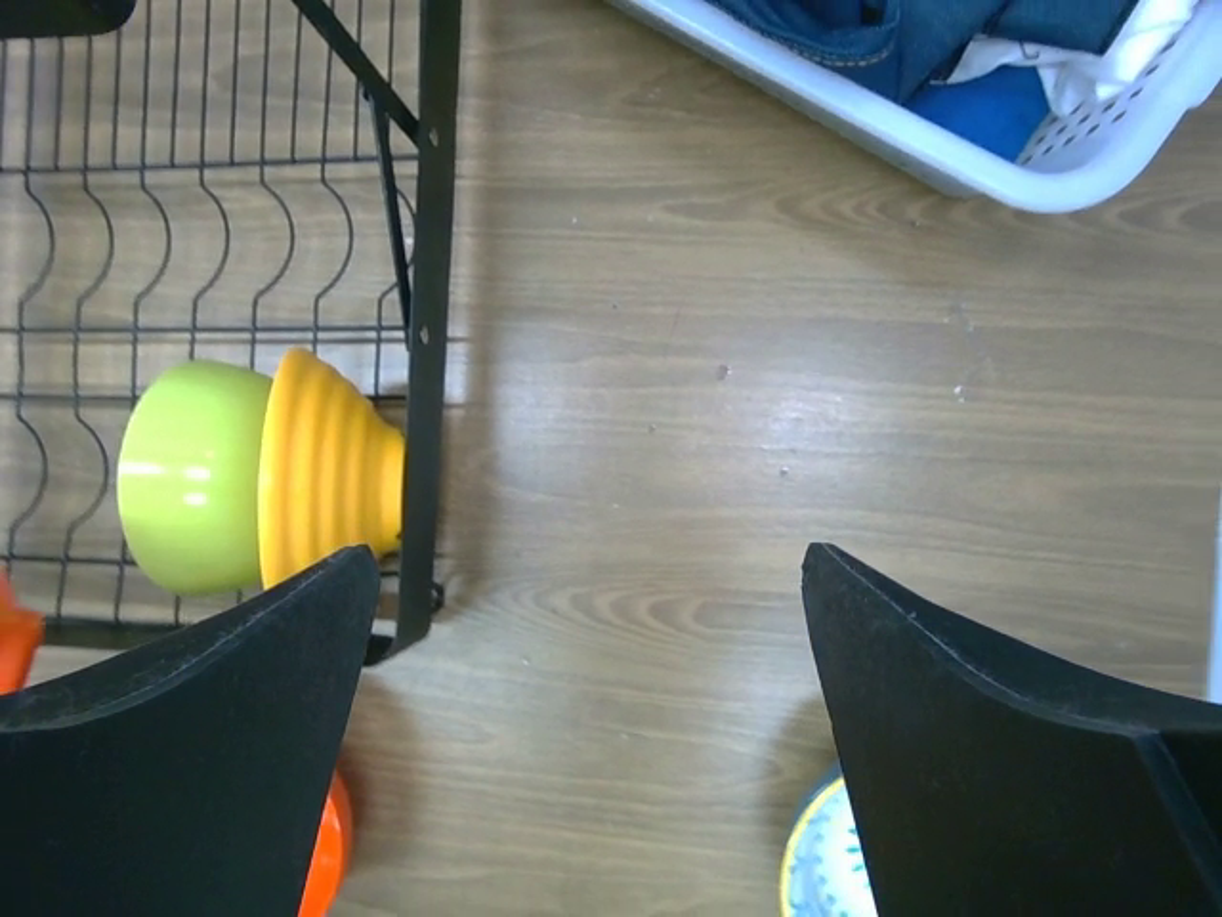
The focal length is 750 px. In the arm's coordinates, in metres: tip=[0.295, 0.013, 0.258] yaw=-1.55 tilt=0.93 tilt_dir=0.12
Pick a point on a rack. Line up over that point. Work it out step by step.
Rack: pixel (210, 157)
Where the gripper would land: (665, 526)
Error right in the image ≈ -0.258 m
Error up in the image ≈ 0.213 m
Image right, in the arm's axes = (cos(yaw), sin(yaw)) = (cos(-1.55), sin(-1.55)) = (0.021, -1.000)
Image up, in the arm's axes = (-sin(yaw), cos(yaw)) = (1.000, 0.021)
Move = error right × image right + error up × image up = -0.258 × (0.021, -1.000) + 0.213 × (1.000, 0.021) = (0.208, 0.262) m
Target = tip + move = (0.295, 0.013) + (0.208, 0.262) = (0.503, 0.275) m
Distance to move = √(0.208² + 0.262²) = 0.335 m
Lined up to begin with (within 0.02 m)? 0.335 ≥ 0.02, so no
